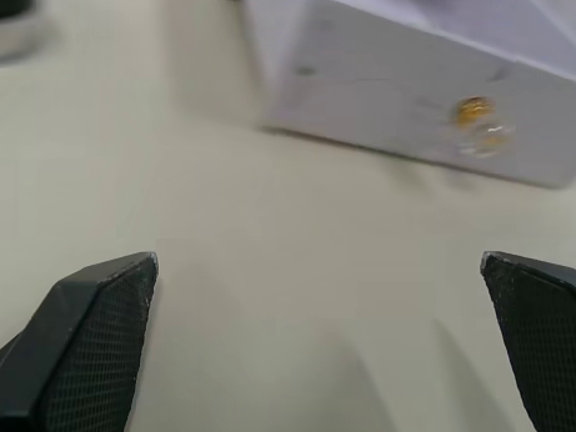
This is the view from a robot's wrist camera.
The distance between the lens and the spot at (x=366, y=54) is 161 mm.
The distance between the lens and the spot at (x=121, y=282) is 79 mm.
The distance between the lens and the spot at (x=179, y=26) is 200 mm.
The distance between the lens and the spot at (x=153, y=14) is 200 mm.
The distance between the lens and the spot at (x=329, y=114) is 176 mm.
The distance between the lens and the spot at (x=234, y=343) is 104 mm.
